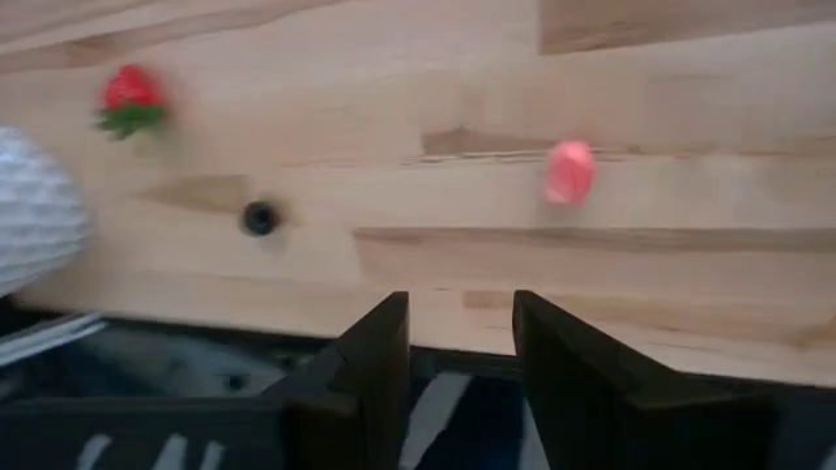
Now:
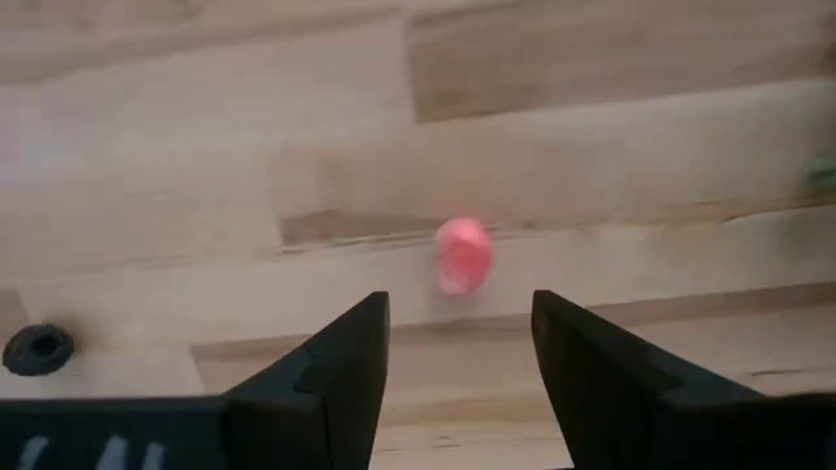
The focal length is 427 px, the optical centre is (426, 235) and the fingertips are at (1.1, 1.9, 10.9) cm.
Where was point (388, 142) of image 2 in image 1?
[514, 72]
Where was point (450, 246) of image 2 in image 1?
[558, 164]
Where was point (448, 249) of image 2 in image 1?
[556, 167]
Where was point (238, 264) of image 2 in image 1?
[390, 168]
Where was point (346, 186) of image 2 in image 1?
[477, 108]
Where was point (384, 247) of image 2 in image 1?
[504, 161]
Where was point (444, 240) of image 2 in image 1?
[554, 159]
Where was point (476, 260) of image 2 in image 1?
[579, 177]
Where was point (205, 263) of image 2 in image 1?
[367, 166]
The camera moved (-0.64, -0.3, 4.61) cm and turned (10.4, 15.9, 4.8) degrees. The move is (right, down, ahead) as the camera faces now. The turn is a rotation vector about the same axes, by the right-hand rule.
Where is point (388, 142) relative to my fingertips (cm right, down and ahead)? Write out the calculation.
Match in image 1: (514, 72)
Lens distortion: small, but the parallax is too slight for a reliable depth
Estimated depth: about 17.2 cm
Right of the camera = (x - centre x) * depth / focal length = (388 - 426) * 17.2 / 427 = -1.5 cm
Down from the camera = (y - centre y) * depth / focal length = (142 - 235) * 17.2 / 427 = -3.7 cm
Offset = (right, down, depth) - fingertips = (-1.5, -3.7, 17.2) - (1.1, 1.9, 10.9) = (-2.6, -5.6, 6.3) cm
Is that point where the fingertips would close? no
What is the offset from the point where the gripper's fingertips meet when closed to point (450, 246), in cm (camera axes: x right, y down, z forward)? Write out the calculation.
Match in image 1: (558, 164)
Lens distortion: small
With the camera's turn undone = (558, 164) rotated by (-10.4, -15.9, -4.8) degrees = (432, 239)
Disparity in x = 432 - 450 = -18 px
Pixels from centre = 432 - 426 = 6 px
Depth = (focal length * move right - pixels from centre * move ahead) / disparity = (427 * (-0.64) - 6 * 4.61) / (-18) = (-273.28 - 27.66) / (-18) = -300.94 / (-18) = 16.7 cm
Right of the camera = (x - centre x) * depth / focal length = (450 - 426) * 16.7 / 427 = 0.9 cm
Down from the camera = (y - centre y) * depth / focal length = (246 - 235) * 16.7 / 427 = 0.4 cm
Offset = (right, down, depth) - fingertips = (0.9, 0.4, 16.7) - (1.1, 1.9, 10.9) = (-0.2, -1.5, 5.8) cm
Is that point where the fingertips would close? no
